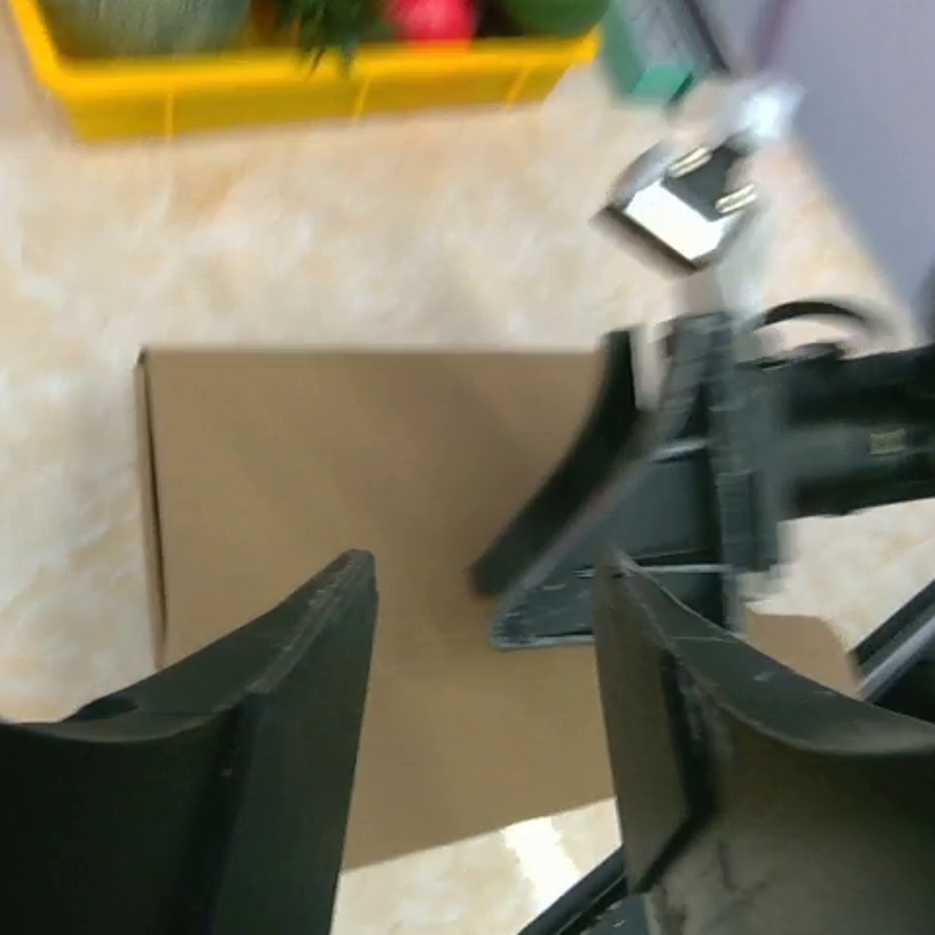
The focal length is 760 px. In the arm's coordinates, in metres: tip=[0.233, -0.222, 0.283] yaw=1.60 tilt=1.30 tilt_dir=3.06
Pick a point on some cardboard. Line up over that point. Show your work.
Cardboard: pixel (285, 462)
Going straight down, the gripper lands at: (281, 703)
Offset right in the image ≈ -0.023 m
Offset up in the image ≈ 0.086 m
Image right, in the arm's axes = (cos(yaw), sin(yaw)) = (cos(1.60), sin(1.60)) = (-0.029, 1.000)
Image up, in the arm's axes = (-sin(yaw), cos(yaw)) = (-1.000, -0.029)
Move = offset right × image right + offset up × image up = -0.023 × (-0.029, 1.000) + 0.086 × (-1.000, -0.029) = (-0.085, -0.025) m
New position = tip + move = (0.233, -0.222) + (-0.085, -0.025) = (0.148, -0.247) m
Distance to move = √((-0.085)² + (-0.025)²) = 0.089 m
Lined up before the move (within 0.02 m)? 0.089 ≥ 0.02, so no
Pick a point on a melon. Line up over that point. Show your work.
Melon: pixel (90, 28)
Going straight down, the gripper lands at: (281, 703)
Offset right in the image ≈ -0.147 m
Offset up in the image ≈ 0.327 m
Image right, in the arm's axes = (cos(yaw), sin(yaw)) = (cos(1.60), sin(1.60)) = (-0.029, 1.000)
Image up, in the arm's axes = (-sin(yaw), cos(yaw)) = (-1.000, -0.029)
Move = offset right × image right + offset up × image up = -0.147 × (-0.029, 1.000) + 0.327 × (-1.000, -0.029) = (-0.323, -0.156) m
New position = tip + move = (0.233, -0.222) + (-0.323, -0.156) = (-0.090, -0.378) m
Distance to move = √((-0.323)² + (-0.156)²) = 0.359 m
Lined up before the move (within 0.02 m)? 0.359 ≥ 0.02, so no
